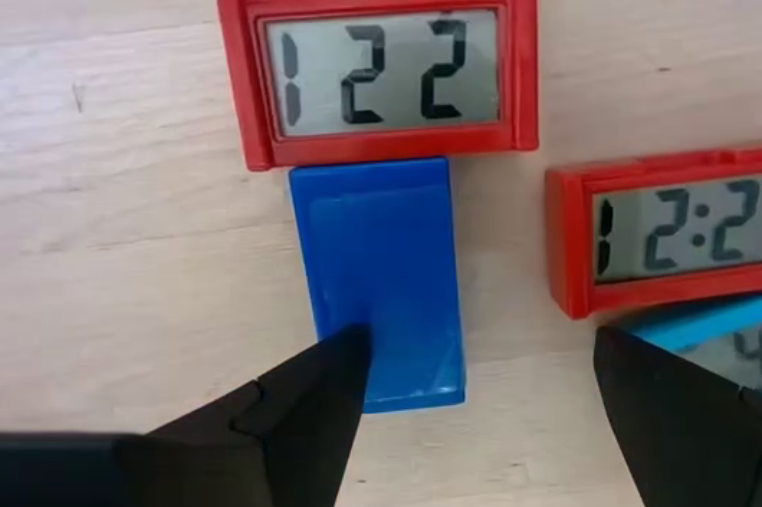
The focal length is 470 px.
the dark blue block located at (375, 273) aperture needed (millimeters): 32
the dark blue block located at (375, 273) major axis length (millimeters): 58
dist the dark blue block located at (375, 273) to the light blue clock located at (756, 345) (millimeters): 94
